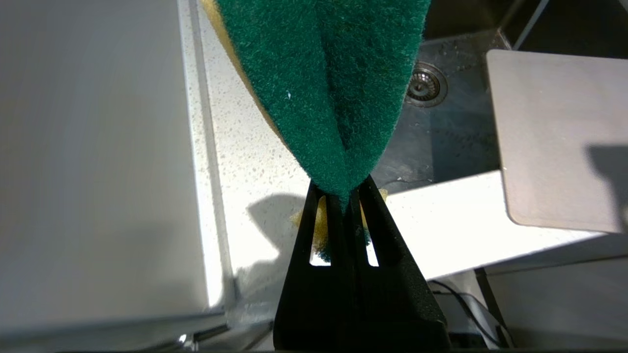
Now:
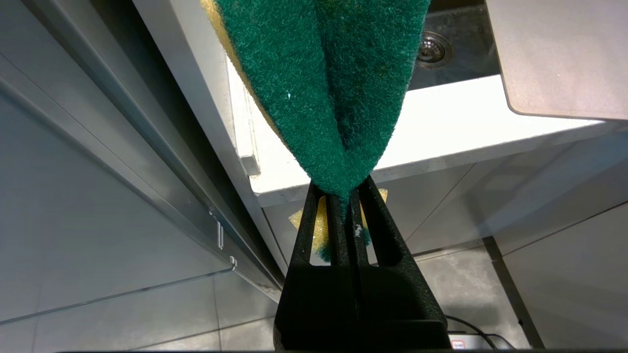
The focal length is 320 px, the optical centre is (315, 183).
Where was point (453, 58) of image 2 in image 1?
[448, 96]
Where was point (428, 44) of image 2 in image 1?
[422, 76]
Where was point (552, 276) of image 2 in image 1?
[534, 305]
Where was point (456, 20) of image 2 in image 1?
[453, 48]
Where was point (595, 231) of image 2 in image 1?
[580, 277]
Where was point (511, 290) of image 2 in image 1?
[493, 307]
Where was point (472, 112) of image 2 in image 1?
[467, 221]
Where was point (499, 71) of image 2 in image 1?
[498, 167]
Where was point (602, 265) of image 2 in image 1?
[583, 308]
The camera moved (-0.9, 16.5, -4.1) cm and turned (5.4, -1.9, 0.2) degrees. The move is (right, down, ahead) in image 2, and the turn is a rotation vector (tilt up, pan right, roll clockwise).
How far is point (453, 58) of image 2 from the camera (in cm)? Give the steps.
Same point in image 1: (448, 96)
Lens distortion: small
With the camera's turn undone = (448, 96) rotated by (-5.4, 1.9, -0.2) degrees = (457, 126)
Shift in y = 126 - 58 = 68 px
Pixels from centre = 126 - 183 = -57 px
Depth = (focal length · move down - pixels from centre · move ahead) / shift = (320 · 16.5 - (-57) · (-4.1)) / 68 = (5280 - 233.7) / 68 = 5046.3 / 68 = 74.2 cm
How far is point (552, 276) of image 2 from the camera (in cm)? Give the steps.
Same point in image 1: (534, 305)
Lens distortion: small
With the camera's turn undone = (534, 305) rotated by (-5.4, 1.9, -0.2) degrees = (560, 344)
Shift in y = 344 - 276 = 68 px
Pixels from centre = 344 - 183 = 161 px
Depth = (focal length · move down - pixels from centre · move ahead) / shift = (320 · 16.5 - 161 · (-4.1)) / 68 = (5280 - (-660.1)) / 68 = 5940.1 / 68 = 87.4 cm
